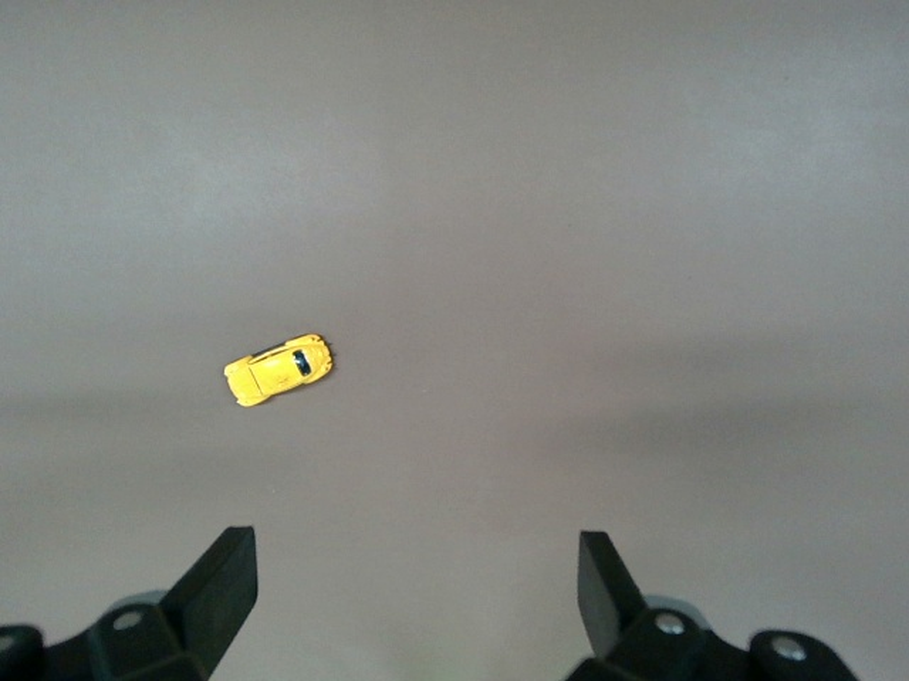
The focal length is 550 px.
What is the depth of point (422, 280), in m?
0.538
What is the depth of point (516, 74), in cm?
50.0
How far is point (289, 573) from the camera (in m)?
0.601
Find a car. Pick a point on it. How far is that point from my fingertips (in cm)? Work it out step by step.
Where the fingertips would meet: pixel (421, 542), depth: about 16.4 cm
Car: pixel (280, 369), depth: about 52.3 cm
Forward = object depth - fingertip depth = 52.3 - 16.4 = 35.9 cm
Right of the fingertips: about -15.8 cm
Down from the fingertips: about -3.4 cm
Distance = sqrt(forward^2 + right^2 + down^2) = sqrt(35.9^2 + (-15.8)^2 + (-3.4)^2) = 39.4 cm
